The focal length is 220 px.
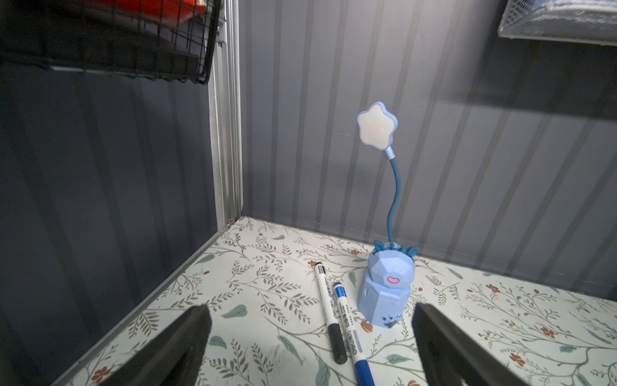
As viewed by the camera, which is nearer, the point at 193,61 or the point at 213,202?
the point at 193,61

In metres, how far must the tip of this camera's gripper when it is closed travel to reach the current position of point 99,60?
0.146

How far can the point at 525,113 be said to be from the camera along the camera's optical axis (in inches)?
13.10

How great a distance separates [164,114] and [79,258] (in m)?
0.193

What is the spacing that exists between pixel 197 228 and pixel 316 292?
0.262 metres

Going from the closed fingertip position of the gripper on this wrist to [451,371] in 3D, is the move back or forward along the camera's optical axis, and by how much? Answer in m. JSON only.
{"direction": "back", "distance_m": 0.021}

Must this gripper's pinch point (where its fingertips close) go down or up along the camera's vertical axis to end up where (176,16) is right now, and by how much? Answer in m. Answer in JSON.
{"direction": "up", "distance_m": 0.152}

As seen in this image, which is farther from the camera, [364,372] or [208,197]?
[208,197]

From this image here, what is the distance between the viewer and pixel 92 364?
21.1 cm

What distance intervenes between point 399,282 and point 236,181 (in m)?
0.368

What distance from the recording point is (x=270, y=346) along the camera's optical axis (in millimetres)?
244

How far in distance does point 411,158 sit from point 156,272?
468 mm

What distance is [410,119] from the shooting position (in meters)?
0.373

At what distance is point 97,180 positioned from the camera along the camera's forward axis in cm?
24.3

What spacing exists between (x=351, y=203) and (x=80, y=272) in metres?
0.411

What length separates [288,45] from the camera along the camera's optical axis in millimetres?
375

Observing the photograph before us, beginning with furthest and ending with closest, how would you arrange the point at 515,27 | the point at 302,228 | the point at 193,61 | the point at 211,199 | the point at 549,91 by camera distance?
the point at 302,228, the point at 211,199, the point at 549,91, the point at 515,27, the point at 193,61

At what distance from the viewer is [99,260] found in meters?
0.258

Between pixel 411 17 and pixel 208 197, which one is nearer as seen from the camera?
pixel 411 17

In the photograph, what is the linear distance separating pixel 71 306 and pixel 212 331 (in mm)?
154

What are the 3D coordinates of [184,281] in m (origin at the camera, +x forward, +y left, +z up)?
(0.309, 0.177, -0.119)

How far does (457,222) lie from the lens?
1.363 ft

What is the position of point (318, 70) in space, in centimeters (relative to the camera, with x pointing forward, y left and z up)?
(37.8, -1.9, 20.0)

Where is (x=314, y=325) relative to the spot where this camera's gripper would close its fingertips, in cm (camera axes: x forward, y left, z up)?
(17.7, -0.8, -10.5)

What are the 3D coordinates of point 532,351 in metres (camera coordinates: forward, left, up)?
(0.271, -0.282, -0.186)

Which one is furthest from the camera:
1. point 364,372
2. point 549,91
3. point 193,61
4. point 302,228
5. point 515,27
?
point 302,228

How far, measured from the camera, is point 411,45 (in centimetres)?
33.6
